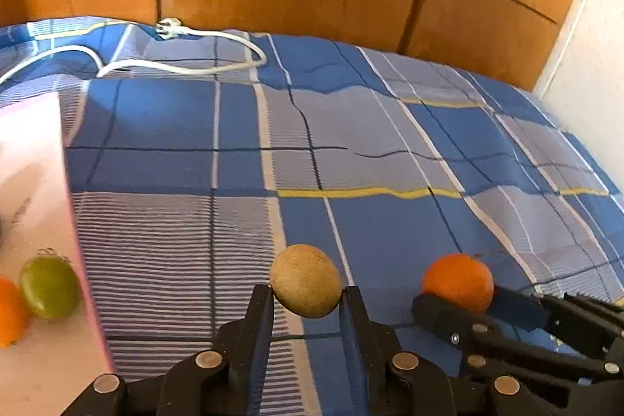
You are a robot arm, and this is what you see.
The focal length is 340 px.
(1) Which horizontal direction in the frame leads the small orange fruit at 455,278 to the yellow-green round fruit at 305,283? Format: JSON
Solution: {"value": "left"}
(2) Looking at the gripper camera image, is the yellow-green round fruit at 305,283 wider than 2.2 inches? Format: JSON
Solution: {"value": false}
